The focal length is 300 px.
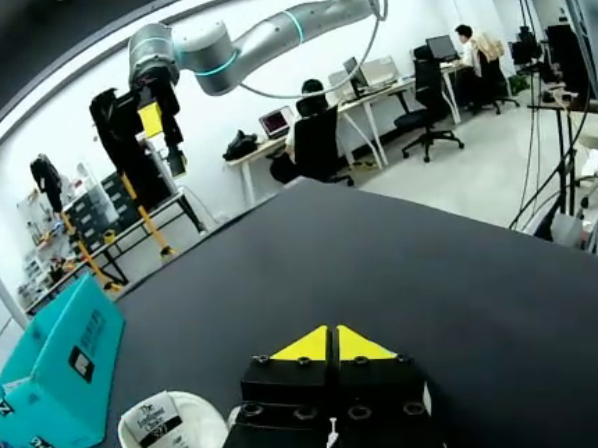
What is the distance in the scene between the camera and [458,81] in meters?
3.42

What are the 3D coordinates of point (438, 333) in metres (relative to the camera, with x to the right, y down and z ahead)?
(0.146, 0.119, 0.273)

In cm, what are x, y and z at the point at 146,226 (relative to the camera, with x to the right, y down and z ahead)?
(-168.9, 3.2, 294.2)

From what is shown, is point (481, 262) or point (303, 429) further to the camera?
point (481, 262)

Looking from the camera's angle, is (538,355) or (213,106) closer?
(538,355)

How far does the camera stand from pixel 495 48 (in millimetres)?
2530

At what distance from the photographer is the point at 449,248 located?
37.6 centimetres

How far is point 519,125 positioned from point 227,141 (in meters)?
3.27

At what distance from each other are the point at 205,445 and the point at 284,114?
3.14m

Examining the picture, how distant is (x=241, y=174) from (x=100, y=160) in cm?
161.5

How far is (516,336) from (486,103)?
14.677 feet

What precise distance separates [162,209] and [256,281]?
225.6cm

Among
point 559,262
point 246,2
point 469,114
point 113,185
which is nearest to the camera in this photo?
point 559,262

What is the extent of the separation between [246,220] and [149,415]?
765mm

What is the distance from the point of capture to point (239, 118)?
2.99 metres

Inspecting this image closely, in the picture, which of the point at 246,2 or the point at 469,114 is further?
the point at 469,114

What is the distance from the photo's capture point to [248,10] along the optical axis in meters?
2.72

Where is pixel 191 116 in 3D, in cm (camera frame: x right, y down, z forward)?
(-116.1, -111.5, 281.2)

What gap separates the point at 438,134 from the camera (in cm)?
278.0

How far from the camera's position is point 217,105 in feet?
9.43

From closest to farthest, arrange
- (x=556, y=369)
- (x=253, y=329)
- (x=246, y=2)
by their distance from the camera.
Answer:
(x=556, y=369)
(x=253, y=329)
(x=246, y=2)

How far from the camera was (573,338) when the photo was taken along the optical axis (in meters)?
0.17

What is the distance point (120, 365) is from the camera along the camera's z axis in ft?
1.55
